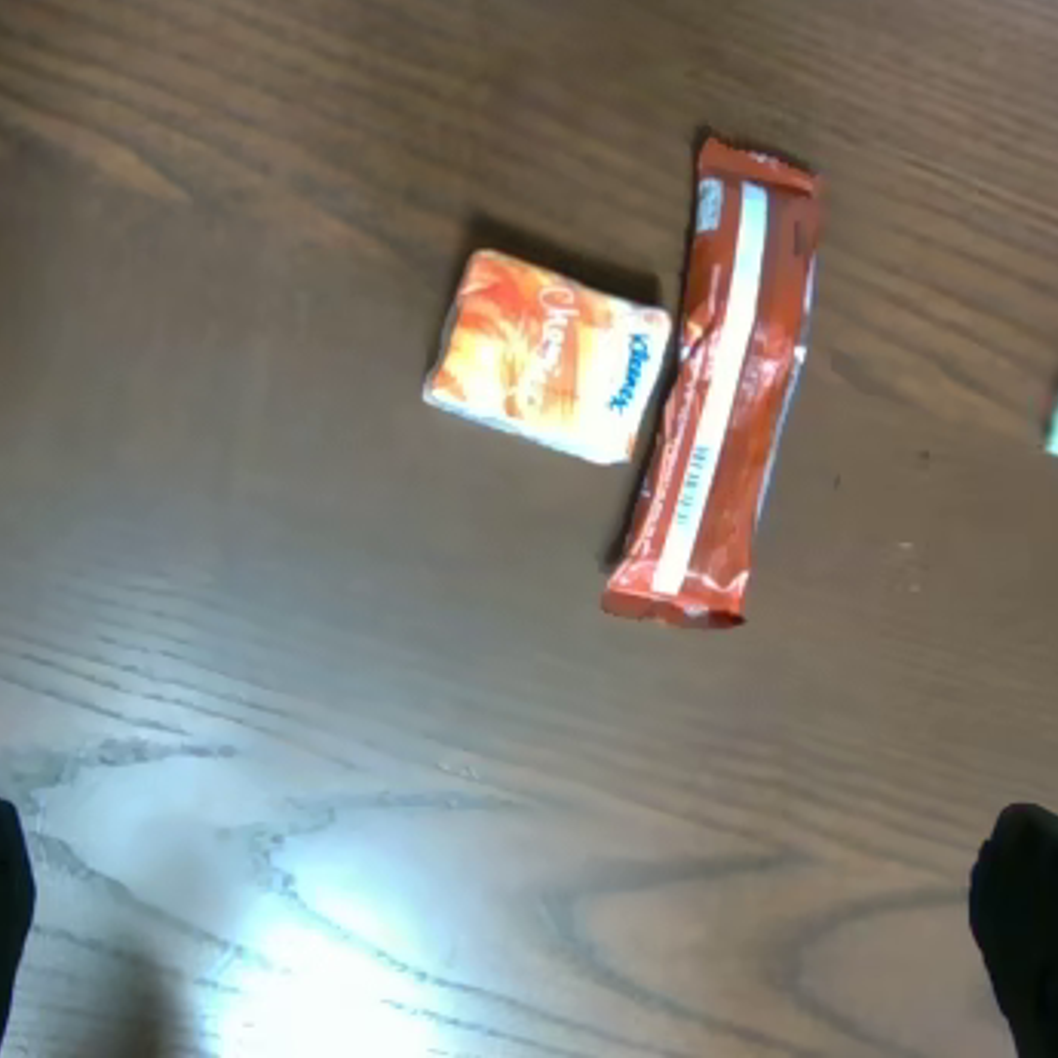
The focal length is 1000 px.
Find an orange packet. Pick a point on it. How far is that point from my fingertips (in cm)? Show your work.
Where the fingertips would meet: pixel (485, 860), depth ≈ 9.5 cm
Orange packet: pixel (682, 571), depth ≈ 34.9 cm
Ahead = object depth − fingertip depth = 34.9 − 9.5 = 25.4 cm
Right of the fingertips ≈ 6.6 cm
Down from the fingertips ≈ -1.2 cm
Distance = √(ahead² + right² + down²) = √(25.4² + 6.6² + (-1.2)²) = 26.3 cm
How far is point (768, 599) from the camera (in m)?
0.381
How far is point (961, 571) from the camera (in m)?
0.392
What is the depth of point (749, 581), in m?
0.380
